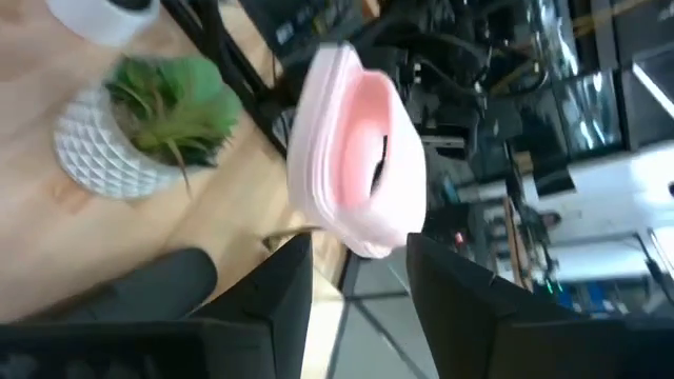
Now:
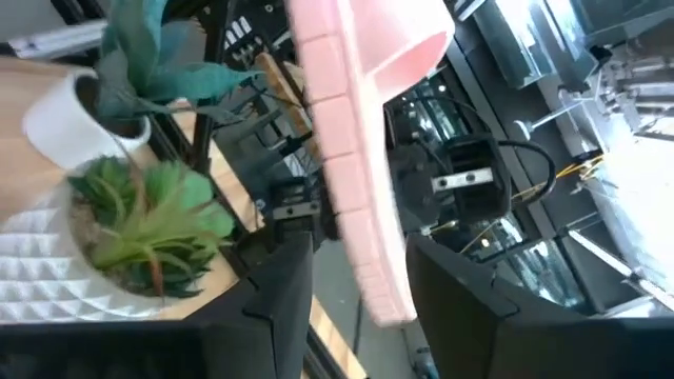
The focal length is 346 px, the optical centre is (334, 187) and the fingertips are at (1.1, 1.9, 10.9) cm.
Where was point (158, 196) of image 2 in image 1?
[176, 96]
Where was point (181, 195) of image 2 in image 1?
[194, 88]
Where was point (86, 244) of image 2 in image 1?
[132, 134]
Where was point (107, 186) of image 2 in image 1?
[133, 93]
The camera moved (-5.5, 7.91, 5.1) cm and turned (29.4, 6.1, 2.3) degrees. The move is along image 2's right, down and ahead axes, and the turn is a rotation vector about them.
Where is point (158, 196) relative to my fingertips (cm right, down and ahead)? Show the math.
Match in image 1: (176, 96)
Lens distortion: small
Corrected for the turn = (176, 96) rotated by (-29.4, -6.1, -2.3) degrees = (128, 285)
Shift in y = 285 - 196 = 89 px
Pixels from centre = 285 - 187 = 98 px
Depth = (focal length · move down - pixels from centre · move ahead) / shift = (346 · 7.91 - 98 · 5.1) / 89 = (2736.86 - 499.8) / 89 = 2237.06 / 89 = 25.1 cm
Right of the camera = (x - centre x) · depth / focal length = (158 - 334) · 25.1 / 346 = -12.8 cm
Down from the camera = (y - centre y) · depth / focal length = (196 - 187) · 25.1 / 346 = 0.7 cm
Offset = (right, down, depth) - fingertips = (-12.8, 0.7, 25.1) - (1.1, 1.9, 10.9) = (-13.9, -1.2, 14.2) cm
Between the fingers? no
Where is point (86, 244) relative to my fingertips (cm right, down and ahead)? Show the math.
Match in image 1: (132, 134)
Lens distortion: small
Corrected for the turn = (132, 134) rotated by (-29.4, -6.1, -2.3) degrees = (65, 331)
Shift in y = 331 - 244 = 87 px
Pixels from centre = 331 - 187 = 144 px
Depth = (focal length · move down - pixels from centre · move ahead) / shift = (346 · 7.91 - 144 · 5.1) / 87 = (2736.86 - 734.4) / 87 = 2002.46 / 87 = 23.0 cm
Right of the camera ≈ -16.7 cm
Down from the camera ≈ 3.9 cm
Offset = (right, down, depth) - fingertips = (-16.7, 3.9, 23.0) - (1.1, 1.9, 10.9) = (-17.8, 2.0, 12.1) cm
Between the fingers? no
